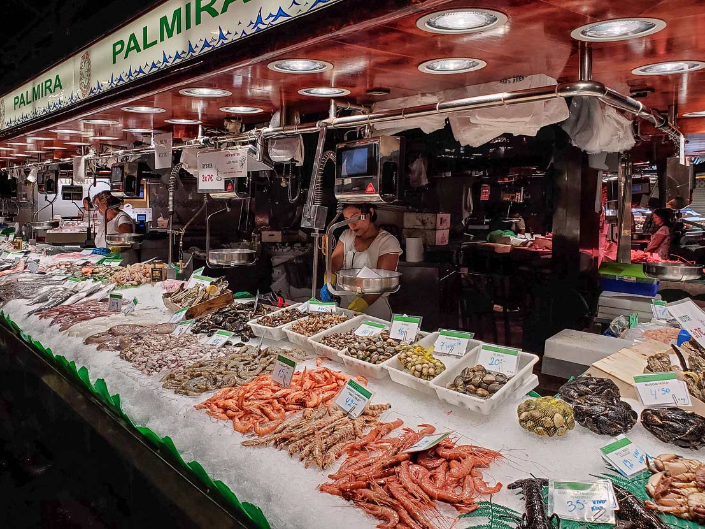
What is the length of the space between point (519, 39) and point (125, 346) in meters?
2.68

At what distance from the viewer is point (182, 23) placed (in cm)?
285

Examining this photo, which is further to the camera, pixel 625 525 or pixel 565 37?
pixel 565 37

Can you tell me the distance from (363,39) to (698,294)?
6.02 meters

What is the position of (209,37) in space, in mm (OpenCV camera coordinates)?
(-755, -1196, 2637)

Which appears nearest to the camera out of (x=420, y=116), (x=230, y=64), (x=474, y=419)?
(x=474, y=419)

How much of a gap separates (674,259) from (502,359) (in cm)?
719

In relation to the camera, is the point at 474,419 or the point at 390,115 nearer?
the point at 474,419

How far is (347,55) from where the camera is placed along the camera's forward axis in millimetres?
2430

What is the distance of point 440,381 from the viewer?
7.19 feet

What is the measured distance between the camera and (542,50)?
2332 mm

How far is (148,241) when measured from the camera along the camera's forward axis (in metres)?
9.46

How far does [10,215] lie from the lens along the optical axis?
12.1 metres

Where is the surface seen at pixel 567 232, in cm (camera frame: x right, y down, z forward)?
(232, -34, 548)

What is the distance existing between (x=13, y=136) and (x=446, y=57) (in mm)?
5321

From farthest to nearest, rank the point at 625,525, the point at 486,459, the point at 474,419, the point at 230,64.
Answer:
the point at 230,64 → the point at 474,419 → the point at 486,459 → the point at 625,525

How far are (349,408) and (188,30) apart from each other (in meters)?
2.24

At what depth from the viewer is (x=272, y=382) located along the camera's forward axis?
2410 millimetres

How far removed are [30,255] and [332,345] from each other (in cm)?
572

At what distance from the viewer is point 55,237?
1096 centimetres

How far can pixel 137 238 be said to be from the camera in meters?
6.37

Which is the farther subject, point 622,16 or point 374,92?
point 374,92

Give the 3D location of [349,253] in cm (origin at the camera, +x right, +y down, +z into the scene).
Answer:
(-3, -10, 494)
